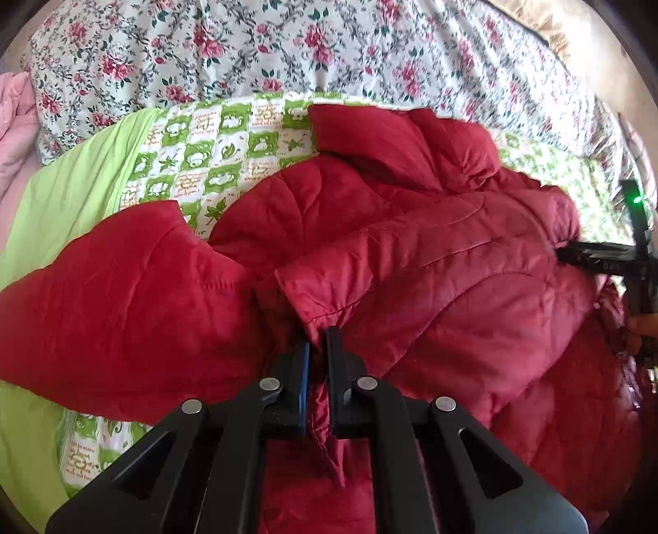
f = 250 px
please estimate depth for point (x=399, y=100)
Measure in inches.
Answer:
12.4 inches
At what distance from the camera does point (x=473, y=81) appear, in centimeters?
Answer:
27.0 centimeters
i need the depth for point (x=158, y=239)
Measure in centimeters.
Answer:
13.2 centimeters
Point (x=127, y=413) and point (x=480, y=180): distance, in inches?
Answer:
15.7 inches
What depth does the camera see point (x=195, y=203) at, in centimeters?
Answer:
23.5 centimeters
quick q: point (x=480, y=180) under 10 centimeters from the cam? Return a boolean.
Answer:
false
